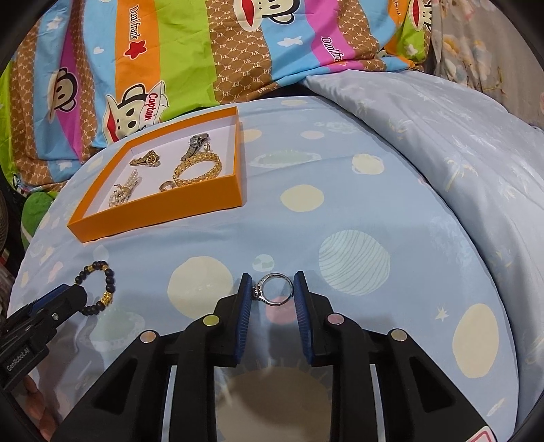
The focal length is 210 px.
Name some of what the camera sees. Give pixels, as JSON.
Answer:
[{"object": "silver ring", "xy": [274, 289]}]

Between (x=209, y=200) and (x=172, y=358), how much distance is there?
126 mm

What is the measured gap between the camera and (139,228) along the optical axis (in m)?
0.173

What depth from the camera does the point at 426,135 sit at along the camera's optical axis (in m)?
0.169

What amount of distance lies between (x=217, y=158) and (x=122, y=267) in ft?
0.509

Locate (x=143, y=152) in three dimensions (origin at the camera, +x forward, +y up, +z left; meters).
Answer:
(0.298, 0.132, 0.225)

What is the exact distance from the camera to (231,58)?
402 millimetres

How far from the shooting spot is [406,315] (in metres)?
0.101

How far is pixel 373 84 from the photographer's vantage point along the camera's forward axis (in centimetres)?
32.0

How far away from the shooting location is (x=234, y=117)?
0.297 meters

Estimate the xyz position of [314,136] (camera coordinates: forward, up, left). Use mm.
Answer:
(247, 117, -52)

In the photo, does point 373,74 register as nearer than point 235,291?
No

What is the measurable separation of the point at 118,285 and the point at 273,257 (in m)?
0.131

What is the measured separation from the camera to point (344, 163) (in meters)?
0.201

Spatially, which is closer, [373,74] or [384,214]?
[384,214]

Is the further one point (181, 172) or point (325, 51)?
point (325, 51)

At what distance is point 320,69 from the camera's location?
1.337 ft

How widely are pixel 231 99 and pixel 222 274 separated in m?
0.445
